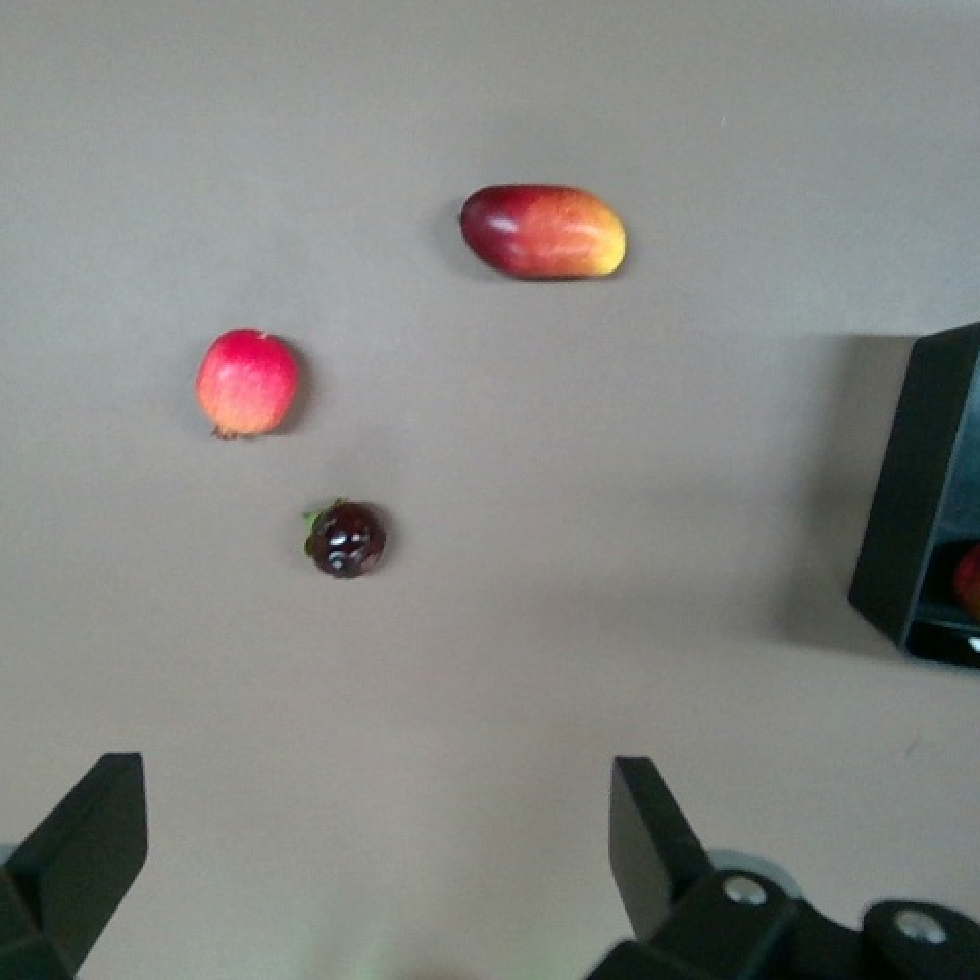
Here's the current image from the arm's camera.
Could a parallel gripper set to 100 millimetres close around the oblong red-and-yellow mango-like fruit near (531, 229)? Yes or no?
yes
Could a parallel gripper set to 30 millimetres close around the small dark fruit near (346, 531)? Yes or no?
no
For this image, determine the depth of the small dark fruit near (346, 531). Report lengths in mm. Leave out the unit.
614
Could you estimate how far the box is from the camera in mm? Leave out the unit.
617
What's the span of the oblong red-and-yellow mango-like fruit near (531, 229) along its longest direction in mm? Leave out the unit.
118
